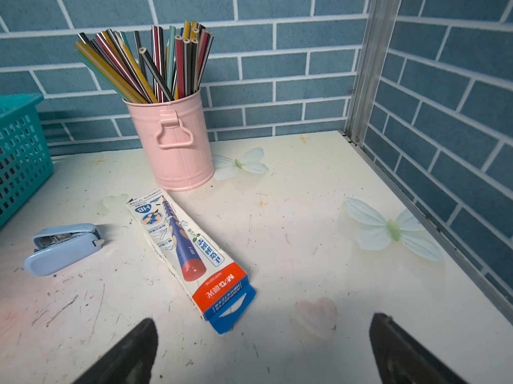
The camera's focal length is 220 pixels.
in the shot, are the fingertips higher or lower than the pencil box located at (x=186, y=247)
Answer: Lower
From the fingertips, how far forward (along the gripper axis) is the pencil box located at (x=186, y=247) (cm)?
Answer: 12.2 cm
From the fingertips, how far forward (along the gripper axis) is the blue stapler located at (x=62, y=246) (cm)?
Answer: 11.8 cm
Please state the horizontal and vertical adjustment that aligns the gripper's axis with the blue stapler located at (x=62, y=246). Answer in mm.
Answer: Left: 198 mm, down: 48 mm
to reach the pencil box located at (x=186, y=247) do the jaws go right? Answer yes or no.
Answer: No
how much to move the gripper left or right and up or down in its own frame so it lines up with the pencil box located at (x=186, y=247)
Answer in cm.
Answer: Left: 7.4 cm, down: 5.4 cm
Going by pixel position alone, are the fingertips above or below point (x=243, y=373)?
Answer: Above
